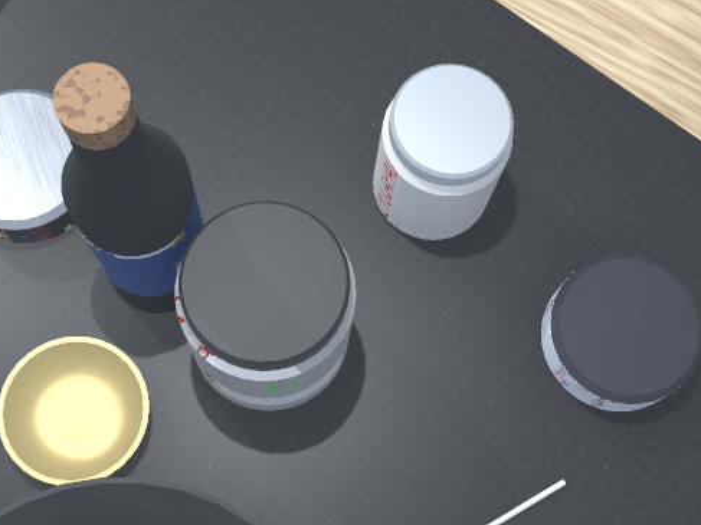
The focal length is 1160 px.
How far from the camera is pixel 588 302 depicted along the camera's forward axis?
0.64m

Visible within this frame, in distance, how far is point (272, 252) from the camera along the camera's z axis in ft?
1.82

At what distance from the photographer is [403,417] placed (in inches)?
25.69

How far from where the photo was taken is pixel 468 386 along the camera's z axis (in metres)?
0.66

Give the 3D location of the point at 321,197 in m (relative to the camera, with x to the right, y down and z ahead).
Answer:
(-0.017, -0.038, 0.687)

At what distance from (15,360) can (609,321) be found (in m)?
0.33

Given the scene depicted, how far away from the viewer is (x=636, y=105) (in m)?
0.71

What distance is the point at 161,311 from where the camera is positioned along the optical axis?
0.66 meters

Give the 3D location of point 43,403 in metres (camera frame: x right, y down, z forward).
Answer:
(-0.171, 0.078, 0.642)

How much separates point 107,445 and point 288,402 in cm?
10.4

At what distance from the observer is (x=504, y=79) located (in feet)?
2.34

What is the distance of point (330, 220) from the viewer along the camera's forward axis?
0.68m

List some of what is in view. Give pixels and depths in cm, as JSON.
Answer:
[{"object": "bowl", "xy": [72, 410], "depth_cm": 64.1}, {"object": "jar", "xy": [267, 304], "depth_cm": 54.7}]

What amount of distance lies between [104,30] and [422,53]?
0.20 m
